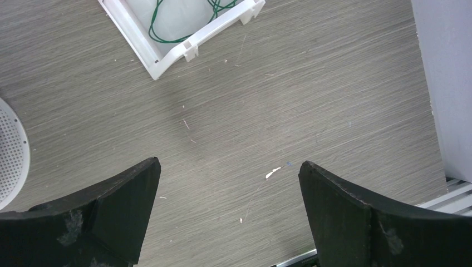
* **the white tray at [158, 59] left or right of hand:** left
* **remaining end effector advance to the white tray at [158, 59] (centimetres):** 17.1
